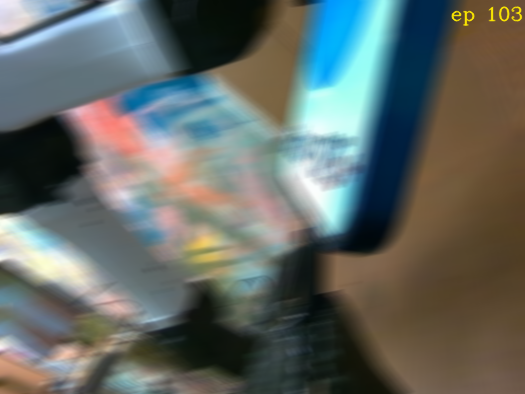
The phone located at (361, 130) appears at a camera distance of 50 mm.
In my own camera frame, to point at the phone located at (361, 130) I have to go up.
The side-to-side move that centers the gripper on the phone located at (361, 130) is 9 mm right.
